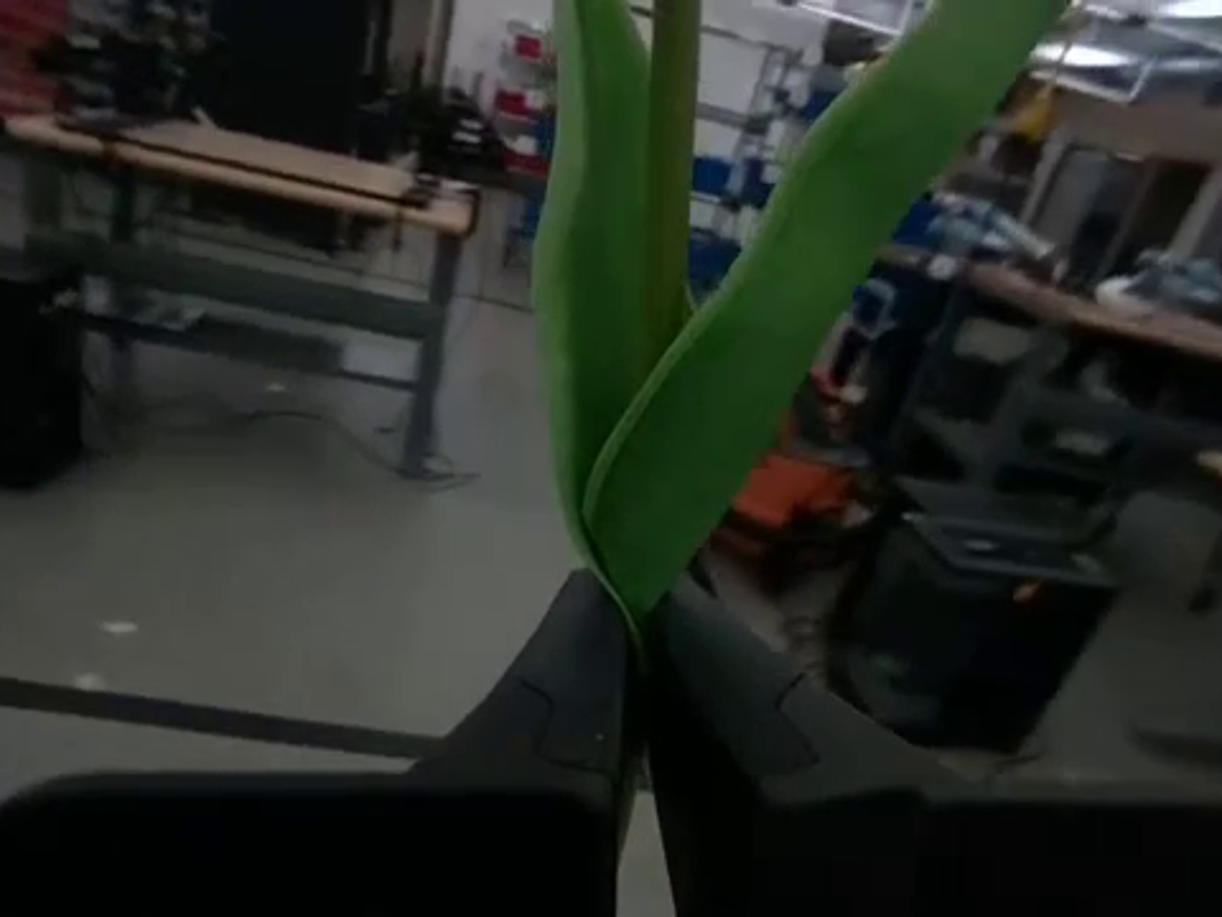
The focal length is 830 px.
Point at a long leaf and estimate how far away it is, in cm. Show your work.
Location: (691, 436)
Edges: (754, 244), (847, 307)
Apparent size = √((847 - 754)² + (307 - 244)²) = 112 px
Actual size ≈ 1.2 cm
Depth = focal length · actual size / apparent size = 830 · 1.2 / 112 = 8.9 cm
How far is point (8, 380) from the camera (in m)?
2.060
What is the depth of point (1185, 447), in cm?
288.2
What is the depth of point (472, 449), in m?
3.003
